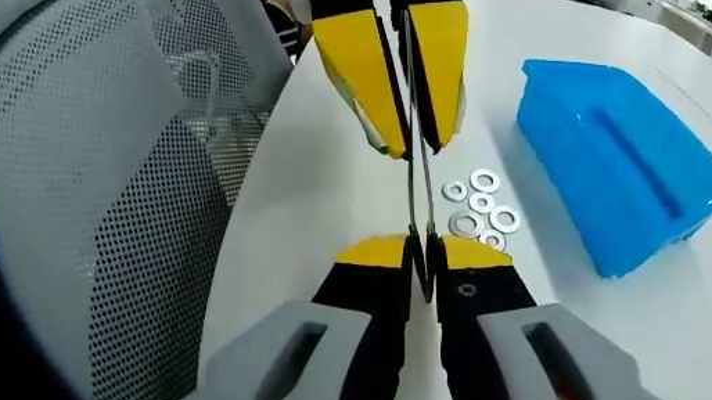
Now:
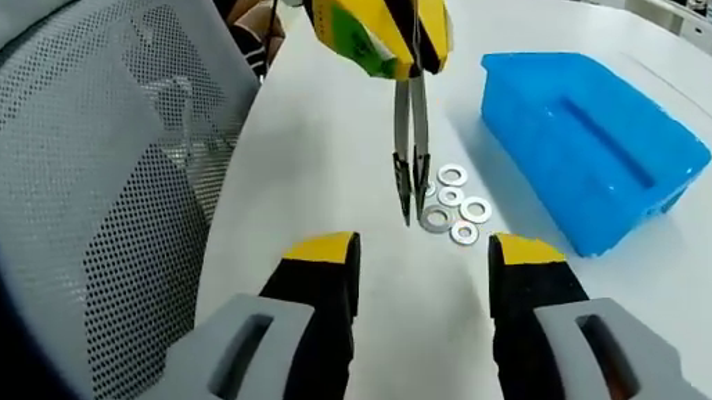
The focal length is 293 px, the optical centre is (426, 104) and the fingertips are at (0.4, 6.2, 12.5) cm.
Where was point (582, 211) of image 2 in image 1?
[608, 230]
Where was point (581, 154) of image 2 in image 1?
[617, 173]
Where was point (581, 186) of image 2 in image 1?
[610, 205]
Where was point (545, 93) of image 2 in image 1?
[582, 105]
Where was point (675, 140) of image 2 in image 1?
[703, 168]
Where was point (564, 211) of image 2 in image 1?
[592, 229]
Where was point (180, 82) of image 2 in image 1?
[210, 55]
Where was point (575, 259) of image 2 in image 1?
[595, 279]
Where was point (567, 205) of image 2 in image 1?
[595, 223]
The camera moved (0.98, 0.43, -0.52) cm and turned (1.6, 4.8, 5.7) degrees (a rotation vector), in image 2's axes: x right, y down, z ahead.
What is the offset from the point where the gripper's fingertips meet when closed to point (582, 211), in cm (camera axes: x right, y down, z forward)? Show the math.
Same point in image 1: (608, 230)
Lens distortion: too large to triangulate
Depth ≈ 13.1 cm
Right of the camera ≈ 8.2 cm
Down from the camera ≈ 5.6 cm
Offset = (right, down, depth) - fingertips = (8.2, 5.6, 13.1) - (0.4, 6.2, 12.5) = (7.8, -0.6, 0.6) cm
Is that point where the fingertips would close? no
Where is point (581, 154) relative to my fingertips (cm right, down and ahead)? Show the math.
Same point in image 1: (617, 173)
Lens distortion: too large to triangulate
Depth ≈ 13.2 cm
Right of the camera ≈ 7.8 cm
Down from the camera ≈ 2.5 cm
Offset = (right, down, depth) - fingertips = (7.8, 2.5, 13.2) - (0.4, 6.2, 12.5) = (7.4, -3.7, 0.7) cm
Is that point where the fingertips would close? no
